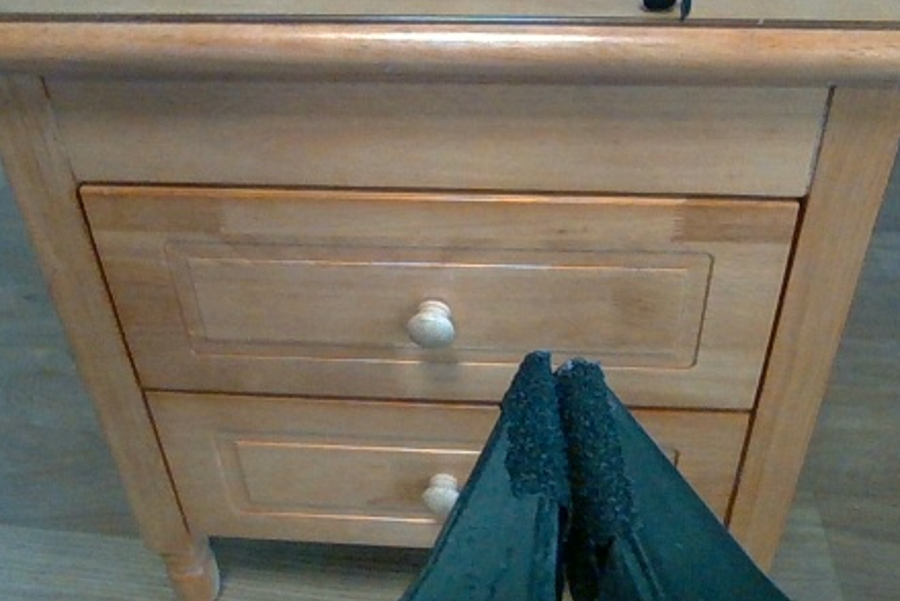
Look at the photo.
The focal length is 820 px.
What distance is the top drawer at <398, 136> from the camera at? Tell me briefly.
0.393 meters from the camera.
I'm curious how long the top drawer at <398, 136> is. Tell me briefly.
I'd guess 0.369 meters.
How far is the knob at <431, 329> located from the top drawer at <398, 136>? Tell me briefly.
Looks like 0.107 meters.
